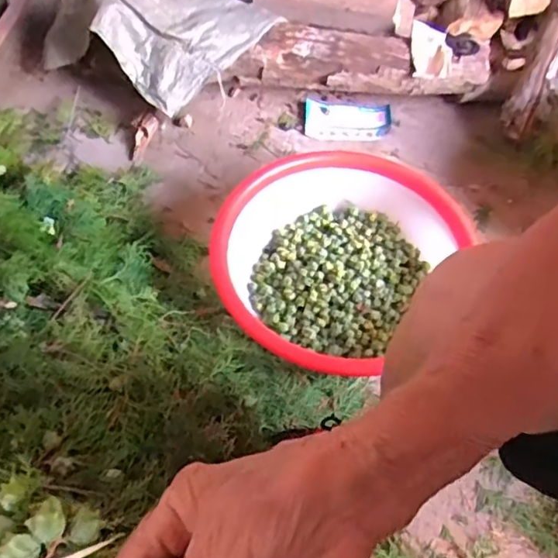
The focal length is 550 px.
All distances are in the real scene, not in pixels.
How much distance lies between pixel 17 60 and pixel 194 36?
38.6 cm

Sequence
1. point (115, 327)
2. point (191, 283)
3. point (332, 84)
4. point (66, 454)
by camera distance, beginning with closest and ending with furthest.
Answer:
point (66, 454), point (115, 327), point (191, 283), point (332, 84)

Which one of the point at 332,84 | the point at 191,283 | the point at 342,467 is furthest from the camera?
the point at 332,84

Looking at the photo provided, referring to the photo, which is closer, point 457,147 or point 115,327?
point 115,327

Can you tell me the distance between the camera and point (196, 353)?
62.5cm

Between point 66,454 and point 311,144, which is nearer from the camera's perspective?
point 66,454

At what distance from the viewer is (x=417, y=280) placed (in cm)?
80.6

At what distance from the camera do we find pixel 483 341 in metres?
0.252

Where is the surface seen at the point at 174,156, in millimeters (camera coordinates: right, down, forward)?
(-185, -218, 985)

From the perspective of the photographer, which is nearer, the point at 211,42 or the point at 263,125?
the point at 211,42

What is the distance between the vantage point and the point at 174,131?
1.002 metres

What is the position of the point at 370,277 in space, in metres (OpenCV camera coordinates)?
(0.135, -0.002, 0.797)

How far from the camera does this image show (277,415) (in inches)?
27.87

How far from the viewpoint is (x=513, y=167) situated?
0.968 meters

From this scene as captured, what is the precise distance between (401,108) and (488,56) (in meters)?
0.178

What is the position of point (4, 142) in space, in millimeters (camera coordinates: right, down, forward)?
(-465, -233, 960)

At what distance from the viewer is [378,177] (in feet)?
2.724

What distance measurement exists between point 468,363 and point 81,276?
50.8 centimetres

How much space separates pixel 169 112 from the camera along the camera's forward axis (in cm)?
93.8

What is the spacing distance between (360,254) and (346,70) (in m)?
0.340

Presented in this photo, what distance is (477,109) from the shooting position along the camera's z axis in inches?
40.74

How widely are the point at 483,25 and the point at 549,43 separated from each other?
12.7cm

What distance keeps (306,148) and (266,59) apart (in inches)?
6.56
